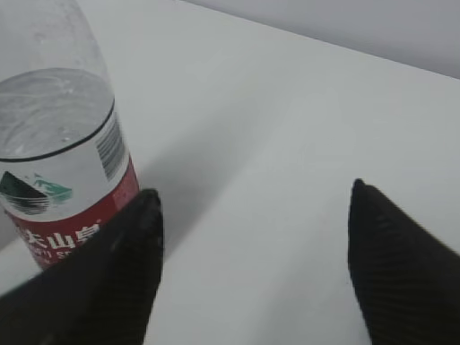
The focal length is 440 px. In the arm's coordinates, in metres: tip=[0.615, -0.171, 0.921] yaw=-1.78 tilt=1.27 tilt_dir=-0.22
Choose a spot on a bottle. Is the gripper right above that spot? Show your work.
Bottle: at (44, 105)
Spot straight below the gripper: below the picture
Offset right in the picture ≈ -0.079 m
Offset up in the picture ≈ 0.058 m
Picture right, in the arm's axes = (cos(yaw), sin(yaw)) = (cos(-1.78), sin(-1.78)) = (-0.208, -0.978)
Picture up, in the arm's axes = (-sin(yaw), cos(yaw)) = (0.978, -0.208)
Move = offset right · picture right + offset up · picture up = -0.079 · (-0.208, -0.978) + 0.058 · (0.978, -0.208) = (0.073, 0.065) m
Goal = tip + move = (0.615, -0.171) + (0.073, 0.065) = (0.688, -0.106) m
Length of the move = √(0.073² + 0.065²) = 0.098 m
Lined up (within 0.02 m)? 0.098 ≥ 0.02, so no
